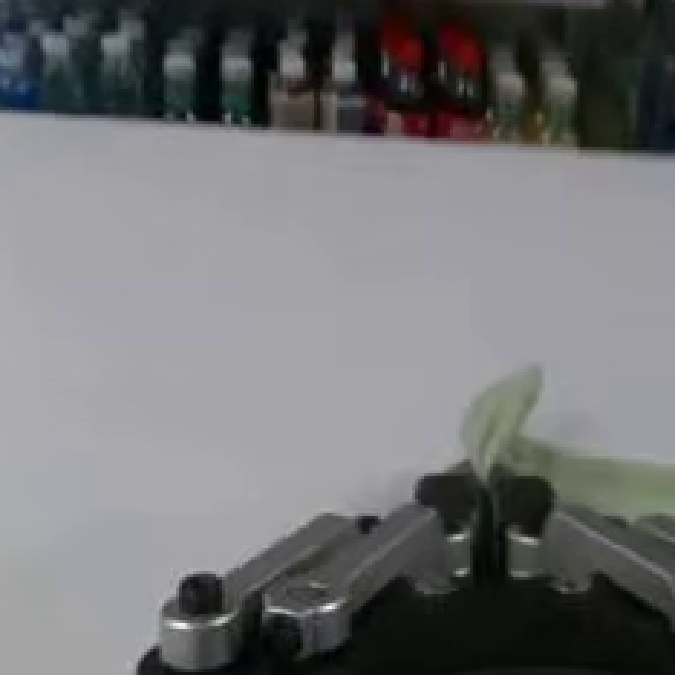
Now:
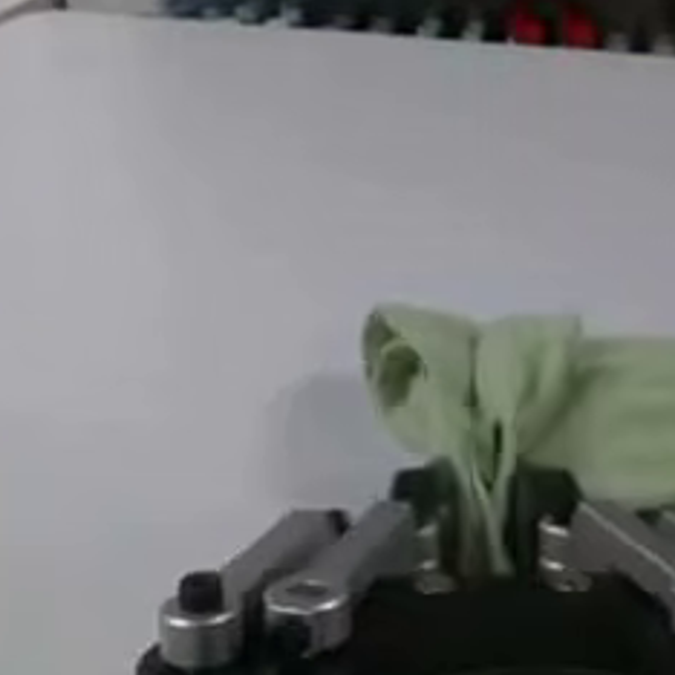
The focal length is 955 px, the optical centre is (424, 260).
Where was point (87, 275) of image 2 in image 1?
out of view
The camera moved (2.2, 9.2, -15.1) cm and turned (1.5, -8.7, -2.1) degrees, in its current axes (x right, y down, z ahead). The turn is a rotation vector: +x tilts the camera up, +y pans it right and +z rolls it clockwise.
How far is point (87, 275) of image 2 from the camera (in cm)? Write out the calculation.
In image 1: out of view, so can't triangulate
Depth ≈ 31.9 cm
